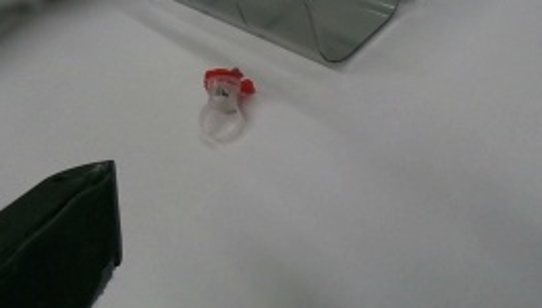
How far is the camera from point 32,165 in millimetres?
249

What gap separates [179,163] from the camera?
21.5 cm

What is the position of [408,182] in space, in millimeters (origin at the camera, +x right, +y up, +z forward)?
(52, -11, 169)

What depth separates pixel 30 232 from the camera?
65 millimetres

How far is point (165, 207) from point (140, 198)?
1.6 centimetres

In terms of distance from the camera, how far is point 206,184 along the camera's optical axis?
0.661 ft

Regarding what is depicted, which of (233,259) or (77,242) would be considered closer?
(77,242)

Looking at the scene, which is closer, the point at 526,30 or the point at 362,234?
the point at 362,234

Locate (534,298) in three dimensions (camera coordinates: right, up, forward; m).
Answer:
(0.078, -0.043, 0.131)

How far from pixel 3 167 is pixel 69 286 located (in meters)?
0.219

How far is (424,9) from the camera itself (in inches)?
8.97

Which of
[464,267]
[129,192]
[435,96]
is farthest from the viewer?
[129,192]

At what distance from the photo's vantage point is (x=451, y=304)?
0.138m

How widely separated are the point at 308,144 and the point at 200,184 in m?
0.051

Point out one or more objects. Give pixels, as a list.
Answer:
- ring [225,105]

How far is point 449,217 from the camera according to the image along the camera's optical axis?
155 mm

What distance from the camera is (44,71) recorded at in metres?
0.312

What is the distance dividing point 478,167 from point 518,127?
24 millimetres
